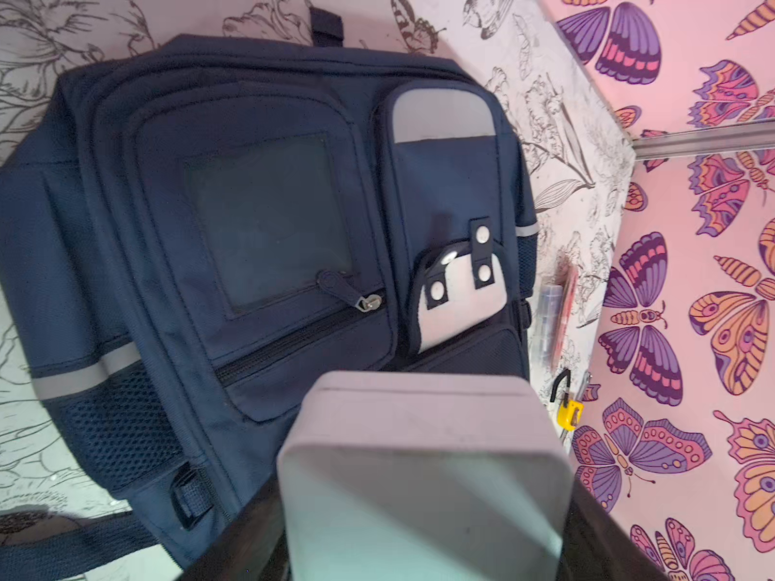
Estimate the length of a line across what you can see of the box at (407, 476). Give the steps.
True span ~ 6.1 cm
Opposite edges: (278, 476), (573, 476)
Span in pixels = 573 - 278 = 295 px
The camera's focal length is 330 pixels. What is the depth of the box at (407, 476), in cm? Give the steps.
Distance = focal length * true span / span in pixels = 330 * 6.1 / 295 = 6.8 cm
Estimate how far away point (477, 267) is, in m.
0.293
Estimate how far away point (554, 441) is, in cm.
6.8
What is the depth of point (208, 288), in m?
0.172
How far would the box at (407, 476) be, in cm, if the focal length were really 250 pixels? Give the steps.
Distance = focal length * true span / span in pixels = 250 * 6.1 / 295 = 5.2 cm
